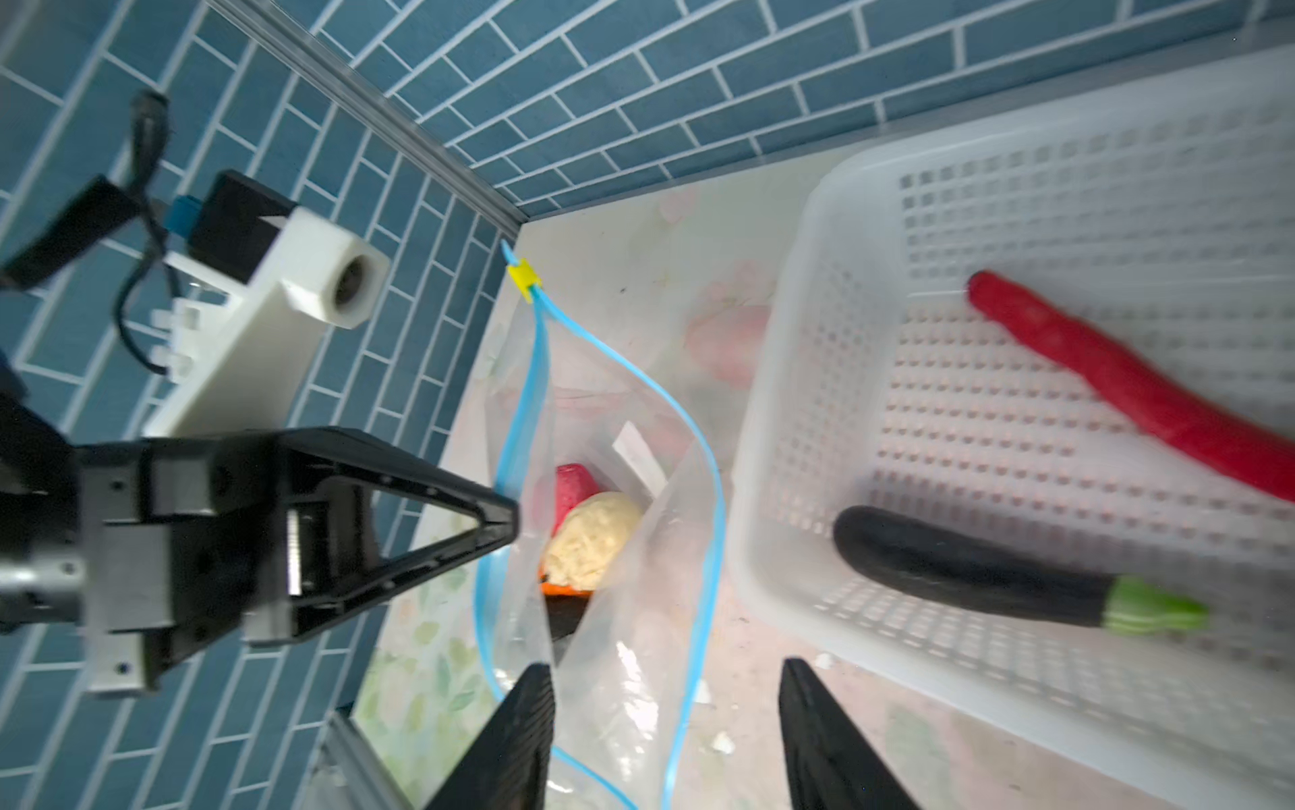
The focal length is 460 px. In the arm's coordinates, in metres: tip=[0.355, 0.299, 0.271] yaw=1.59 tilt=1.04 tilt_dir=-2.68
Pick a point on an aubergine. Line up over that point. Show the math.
Aubergine: pixel (941, 566)
Where the gripper would land: (850, 661)
Error right in the picture ≈ 0.041 m
Error up in the picture ≈ 0.042 m
Picture right, in the arm's axes = (cos(yaw), sin(yaw)) = (cos(1.59), sin(1.59)) = (-0.019, 1.000)
Picture up, in the arm's axes = (-sin(yaw), cos(yaw)) = (-1.000, -0.019)
Move = error right × picture right + error up × picture up = 0.041 × (-0.019, 1.000) + 0.042 × (-1.000, -0.019) = (-0.043, 0.040) m
Goal = tip + move = (0.355, 0.299) + (-0.043, 0.040) = (0.312, 0.339) m
Length of the move = √((-0.043)² + 0.040²) = 0.059 m
Lined up before moving (within 0.02 m)? 0.059 ≥ 0.02, so no
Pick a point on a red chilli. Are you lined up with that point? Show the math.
Red chilli: pixel (1086, 347)
Where the gripper would land: (850, 661)
Error right in the picture ≈ 0.134 m
Error up in the picture ≈ 0.146 m
Picture right, in the arm's axes = (cos(yaw), sin(yaw)) = (cos(1.59), sin(1.59)) = (-0.019, 1.000)
Picture up, in the arm's axes = (-sin(yaw), cos(yaw)) = (-1.000, -0.019)
Move = error right × picture right + error up × picture up = 0.134 × (-0.019, 1.000) + 0.146 × (-1.000, -0.019) = (-0.149, 0.131) m
Goal = tip + move = (0.355, 0.299) + (-0.149, 0.131) = (0.206, 0.430) m
Length of the move = √((-0.149)² + 0.131²) = 0.198 m
Lined up (within 0.02 m)? 0.198 ≥ 0.02, so no
